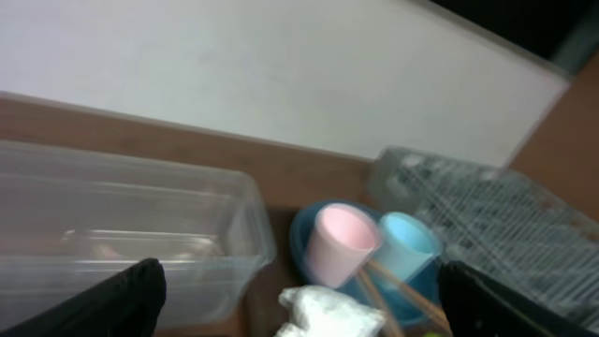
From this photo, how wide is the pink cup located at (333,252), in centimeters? The pink cup located at (333,252) has a width of 6.8 cm.
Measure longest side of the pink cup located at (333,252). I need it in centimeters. Measured end to end, the pink cup located at (333,252) is approximately 9.8 cm.
